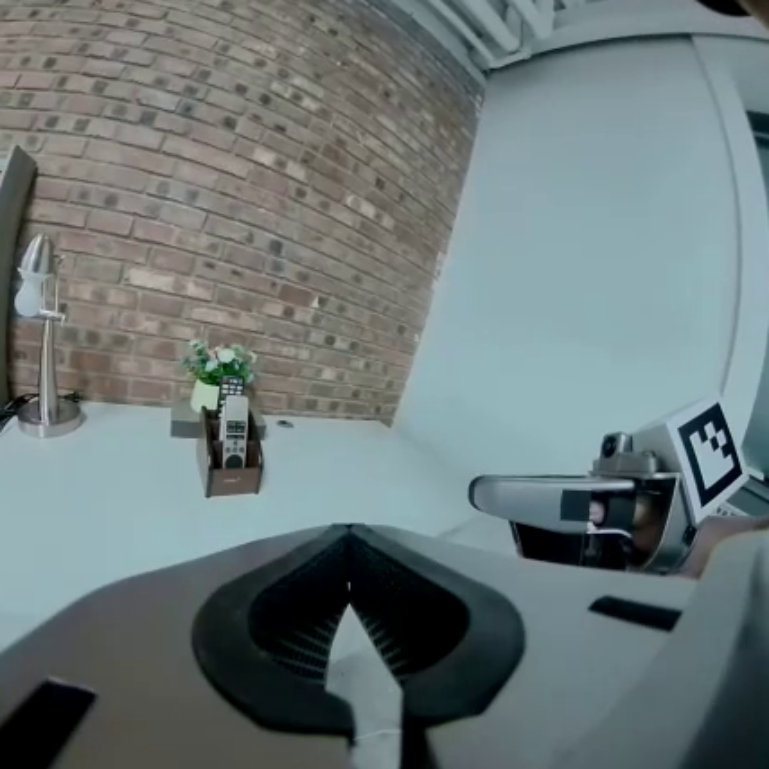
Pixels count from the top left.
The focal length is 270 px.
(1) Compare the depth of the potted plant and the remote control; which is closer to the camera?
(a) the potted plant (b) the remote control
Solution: b
